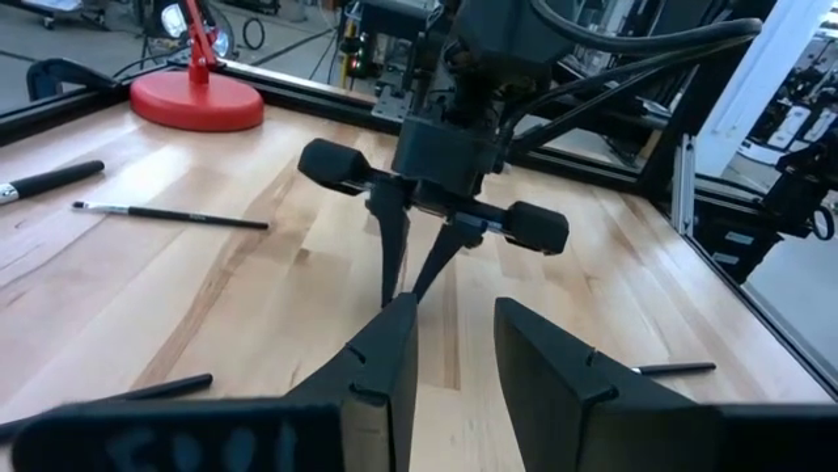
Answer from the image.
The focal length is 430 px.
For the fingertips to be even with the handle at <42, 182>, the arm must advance 218 mm.
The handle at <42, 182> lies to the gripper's left.
